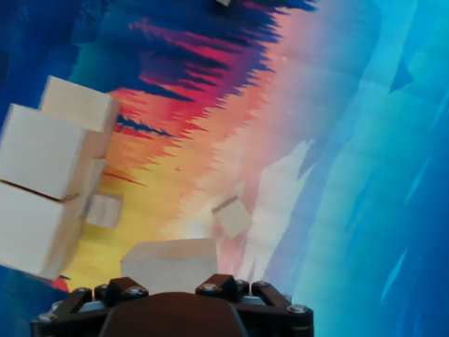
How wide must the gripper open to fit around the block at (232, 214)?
About 29 mm.
